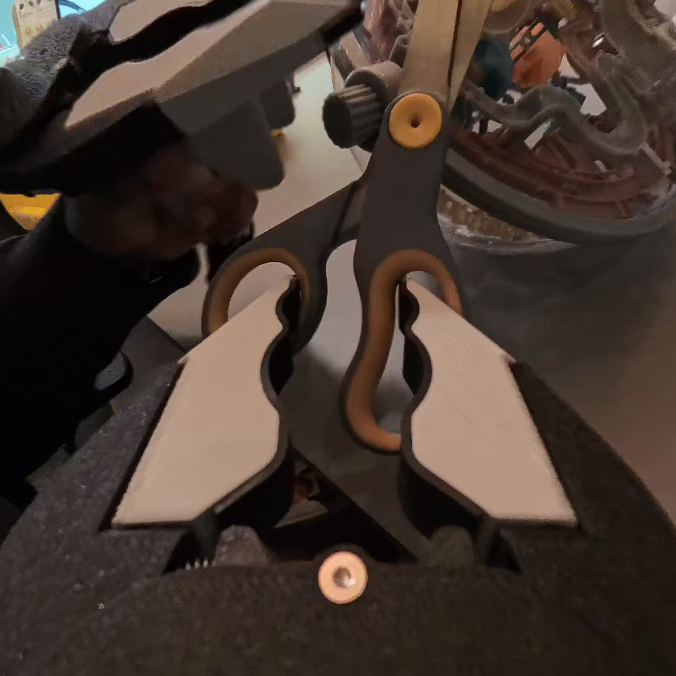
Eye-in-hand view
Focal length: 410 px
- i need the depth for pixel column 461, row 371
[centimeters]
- It's 9.1 centimeters away.
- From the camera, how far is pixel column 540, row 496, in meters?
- Depth: 0.066 meters.
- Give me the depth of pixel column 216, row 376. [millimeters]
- About 92 millimeters from the camera.
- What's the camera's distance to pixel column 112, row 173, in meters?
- Roughly 0.139 meters.
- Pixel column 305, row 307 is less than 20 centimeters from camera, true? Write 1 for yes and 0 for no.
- 1
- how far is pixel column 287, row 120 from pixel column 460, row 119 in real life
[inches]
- Close to 3.1 inches.
